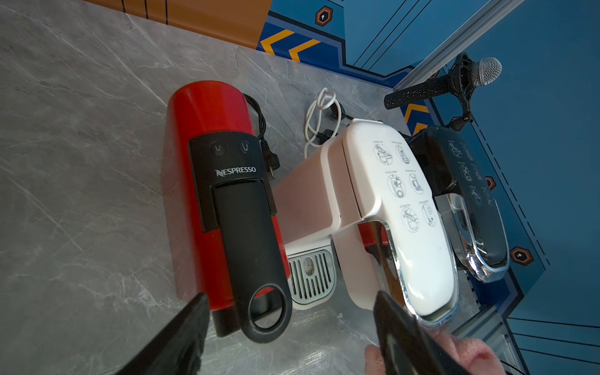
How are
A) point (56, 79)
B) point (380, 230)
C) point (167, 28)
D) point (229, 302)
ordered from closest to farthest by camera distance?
point (229, 302), point (380, 230), point (56, 79), point (167, 28)

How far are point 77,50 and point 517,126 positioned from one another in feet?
3.228

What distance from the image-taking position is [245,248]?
0.510ft

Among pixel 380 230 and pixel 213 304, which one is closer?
pixel 213 304

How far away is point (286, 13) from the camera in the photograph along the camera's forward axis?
494mm

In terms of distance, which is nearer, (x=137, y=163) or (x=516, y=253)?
(x=137, y=163)

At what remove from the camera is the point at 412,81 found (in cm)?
78.1

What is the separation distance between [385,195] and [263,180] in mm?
114

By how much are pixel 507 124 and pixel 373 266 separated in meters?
0.680

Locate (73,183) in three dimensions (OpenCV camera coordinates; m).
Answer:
(-0.294, -0.001, 0.280)

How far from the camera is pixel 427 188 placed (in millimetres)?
230

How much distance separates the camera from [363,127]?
0.734ft

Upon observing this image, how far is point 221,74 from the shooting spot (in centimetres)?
45.4

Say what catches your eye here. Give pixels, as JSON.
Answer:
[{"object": "black lever ring", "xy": [268, 312]}]

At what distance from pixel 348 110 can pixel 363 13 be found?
0.220 meters

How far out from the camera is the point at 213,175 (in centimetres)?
16.4

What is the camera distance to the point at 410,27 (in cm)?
60.1

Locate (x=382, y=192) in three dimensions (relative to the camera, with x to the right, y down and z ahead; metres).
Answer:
(0.084, 0.007, 0.197)
